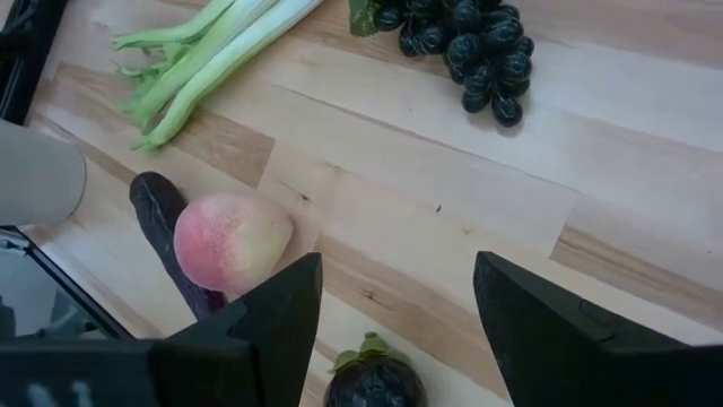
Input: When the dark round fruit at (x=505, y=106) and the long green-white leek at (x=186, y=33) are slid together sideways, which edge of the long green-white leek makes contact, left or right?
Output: right
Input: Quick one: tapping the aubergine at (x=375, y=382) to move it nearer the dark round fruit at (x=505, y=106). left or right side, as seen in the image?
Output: left
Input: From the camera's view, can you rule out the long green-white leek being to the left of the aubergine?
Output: no
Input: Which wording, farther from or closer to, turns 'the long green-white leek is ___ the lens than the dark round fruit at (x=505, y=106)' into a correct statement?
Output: farther from
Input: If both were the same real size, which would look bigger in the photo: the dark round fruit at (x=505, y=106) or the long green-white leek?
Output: the dark round fruit
